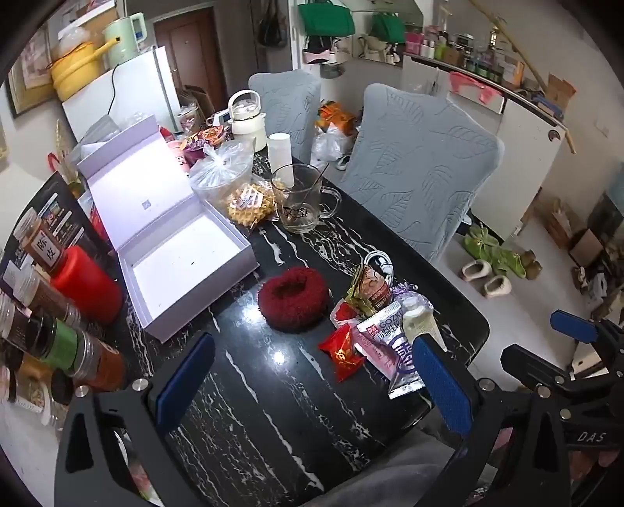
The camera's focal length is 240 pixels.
Q: Can you tell how far the point at (x=219, y=315) is from the camera? Give it in inches. Roughly is fine.
A: about 14 in
Q: Can you tell how far the point at (x=507, y=307) is from the camera? Give it in inches. Roughly is fine.
A: about 42 in
Q: Can you tell how far the point at (x=273, y=187) is from the camera? Give it in inches. Roughly is fine.
A: about 15 in
Q: Can you tell how far the point at (x=404, y=142) is from the camera? Give it in inches. Roughly is fine.
A: about 22 in
Q: Can you tell how far the point at (x=151, y=257) is from the camera? Give it in inches. Roughly is fine.
A: about 17 in
